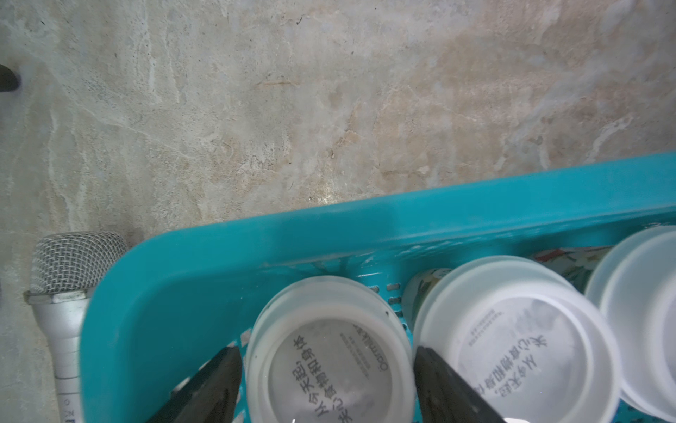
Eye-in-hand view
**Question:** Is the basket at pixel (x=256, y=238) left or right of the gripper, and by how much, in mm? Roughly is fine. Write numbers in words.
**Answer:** twenty-two millimetres to the left

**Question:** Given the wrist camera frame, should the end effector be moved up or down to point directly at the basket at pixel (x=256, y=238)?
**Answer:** up

